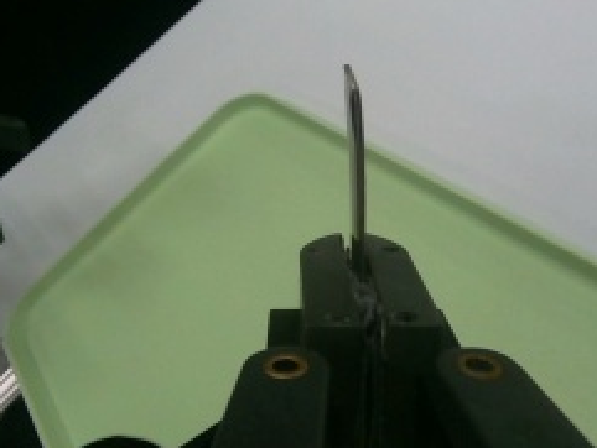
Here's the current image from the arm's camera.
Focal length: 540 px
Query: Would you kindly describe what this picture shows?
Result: A dark gripper holds a thin, shiny metal object upright over a light green tray with a raised rim, which rests on a pale surface.
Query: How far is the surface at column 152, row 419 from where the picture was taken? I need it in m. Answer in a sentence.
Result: As far as I can tell, the surface at column 152, row 419 is 0.308 m from the camera.
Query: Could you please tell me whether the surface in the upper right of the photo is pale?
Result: Yes, the surface in the upper right is a pale whitish grey.
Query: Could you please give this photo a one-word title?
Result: Gripper
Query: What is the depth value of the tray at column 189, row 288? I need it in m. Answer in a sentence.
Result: Along the camera's viewing axis, the tray at column 189, row 288 is 0.354 m out.
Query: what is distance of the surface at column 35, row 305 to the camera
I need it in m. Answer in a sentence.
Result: The z-distance from the camera to the surface at column 35, row 305 is 0.410 m.
